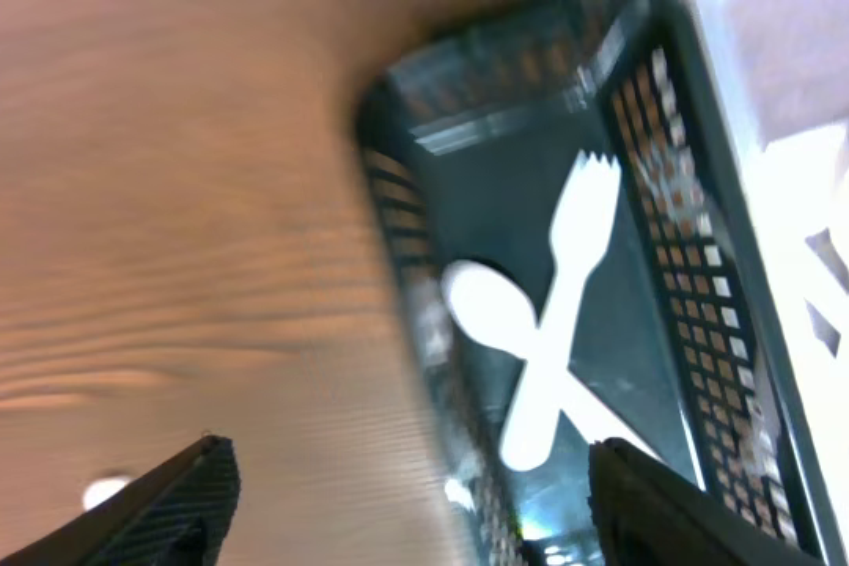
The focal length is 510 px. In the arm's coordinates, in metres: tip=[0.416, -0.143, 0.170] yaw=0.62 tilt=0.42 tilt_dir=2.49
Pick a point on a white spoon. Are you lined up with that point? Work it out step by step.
White spoon: at (489, 305)
Where the gripper would land: (439, 349)
Error right in the picture ≈ 0.022 m
Error up in the picture ≈ 0.013 m
Picture right, in the arm's axes = (cos(yaw), sin(yaw)) = (cos(0.62), sin(0.62)) = (0.814, 0.581)
Picture up, in the arm's axes = (-sin(yaw), cos(yaw)) = (-0.581, 0.814)
Move = error right × picture right + error up × picture up = 0.022 × (0.814, 0.581) + 0.013 × (-0.581, 0.814) = (0.010, 0.023) m
Target = tip + move = (0.416, -0.143) + (0.010, 0.023) = (0.426, -0.120) m
Length of the move = √(0.010² + 0.023²) = 0.025 m
Lined up (within 0.02 m)? 0.025 ≥ 0.02, so no
